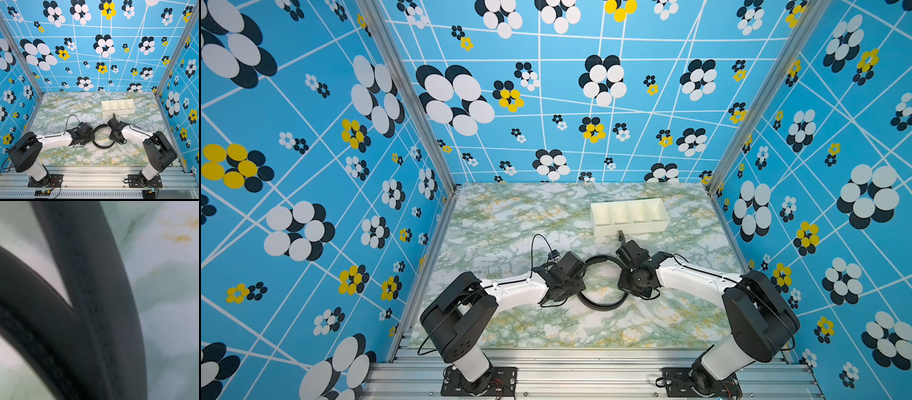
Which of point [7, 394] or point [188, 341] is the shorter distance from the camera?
point [188, 341]
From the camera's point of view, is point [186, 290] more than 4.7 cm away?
yes
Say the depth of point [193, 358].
9.1 cm
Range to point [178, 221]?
8.7 cm
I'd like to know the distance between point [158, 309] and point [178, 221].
2.8 cm
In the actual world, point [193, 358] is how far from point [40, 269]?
6.4 cm
